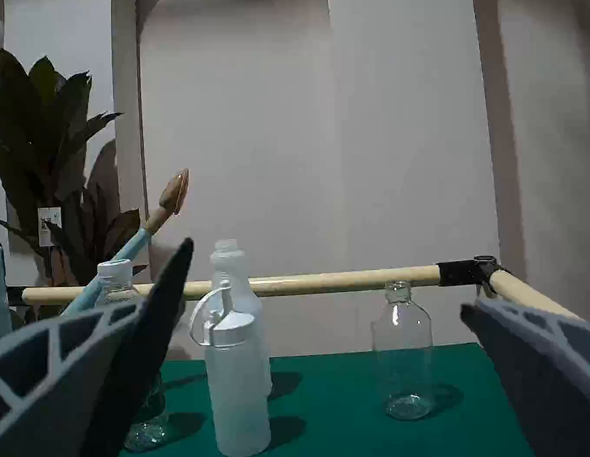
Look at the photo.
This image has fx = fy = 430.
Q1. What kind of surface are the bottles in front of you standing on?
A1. They are standing on a flat green surface.

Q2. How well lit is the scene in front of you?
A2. The scene is fairly dim, with the plant on the left in deep shadow.

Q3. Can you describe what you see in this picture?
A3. Between my gripper's fingers I see clear and whitish bottles on a table, with a pale rail behind them, a dark-leaved plant to the left and a plain wall at the back.

Q4. What's the camera's distance to the point at <237, 383>? [m] Answer in JSON.
A4. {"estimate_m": 0.39}

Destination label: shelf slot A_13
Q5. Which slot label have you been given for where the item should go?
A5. Shelf slot A_13

Q6. Estimate the depth separation of point <264, 175> relative to the back rail at <319, 283>. [m] Answer in JSON.
A6. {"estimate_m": 1.05}

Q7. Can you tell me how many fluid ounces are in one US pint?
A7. 16 fluid ounces

Q8. How far does the camera sit from point <319, 193>? [m] Answer in JSON.
A8. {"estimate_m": 1.61}

